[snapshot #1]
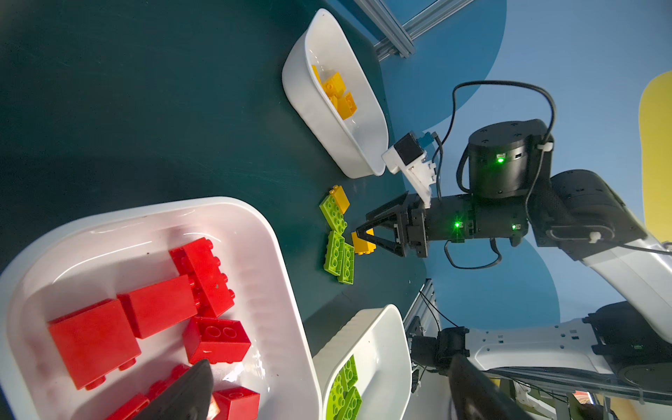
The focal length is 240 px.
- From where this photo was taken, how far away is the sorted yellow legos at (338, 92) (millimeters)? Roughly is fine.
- 419 mm
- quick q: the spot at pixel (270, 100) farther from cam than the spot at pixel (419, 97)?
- No
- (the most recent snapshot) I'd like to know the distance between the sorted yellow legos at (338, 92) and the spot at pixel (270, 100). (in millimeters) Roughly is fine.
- 146 mm
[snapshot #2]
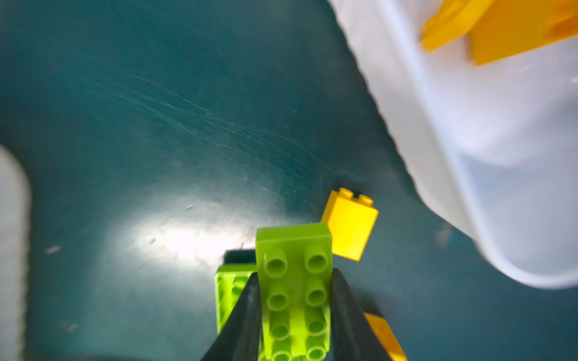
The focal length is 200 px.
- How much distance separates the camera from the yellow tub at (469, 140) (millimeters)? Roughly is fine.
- 154 mm
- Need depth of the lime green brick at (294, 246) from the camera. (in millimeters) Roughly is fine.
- 81 mm
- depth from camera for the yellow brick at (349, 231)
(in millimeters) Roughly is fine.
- 147 mm
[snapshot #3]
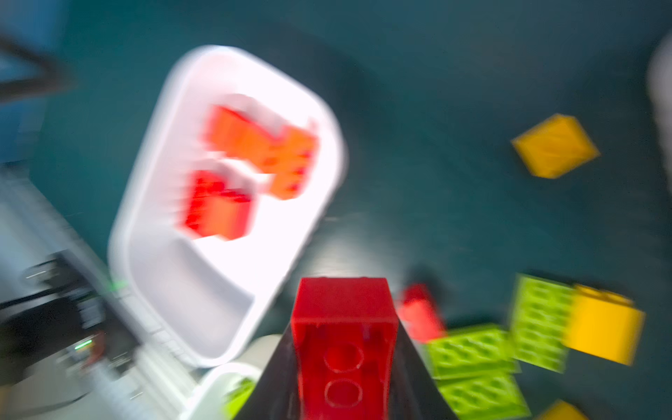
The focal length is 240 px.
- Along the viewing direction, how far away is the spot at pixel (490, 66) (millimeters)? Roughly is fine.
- 192 mm
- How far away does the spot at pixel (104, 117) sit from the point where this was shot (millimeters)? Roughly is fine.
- 333 mm
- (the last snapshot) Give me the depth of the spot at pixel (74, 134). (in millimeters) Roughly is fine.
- 355 mm
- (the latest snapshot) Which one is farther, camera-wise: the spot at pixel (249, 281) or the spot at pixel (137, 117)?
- The spot at pixel (137, 117)
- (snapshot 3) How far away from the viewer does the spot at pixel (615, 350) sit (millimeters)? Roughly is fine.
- 167 mm
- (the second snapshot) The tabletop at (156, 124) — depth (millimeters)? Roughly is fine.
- 139 mm
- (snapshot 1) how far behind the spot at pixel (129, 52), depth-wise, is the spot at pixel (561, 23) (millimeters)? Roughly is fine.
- 339 mm
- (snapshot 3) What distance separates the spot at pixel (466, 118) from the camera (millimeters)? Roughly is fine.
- 198 mm
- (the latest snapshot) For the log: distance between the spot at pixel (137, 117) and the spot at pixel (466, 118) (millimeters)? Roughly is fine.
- 395 mm
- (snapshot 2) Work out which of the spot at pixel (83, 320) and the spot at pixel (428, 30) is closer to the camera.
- The spot at pixel (428, 30)
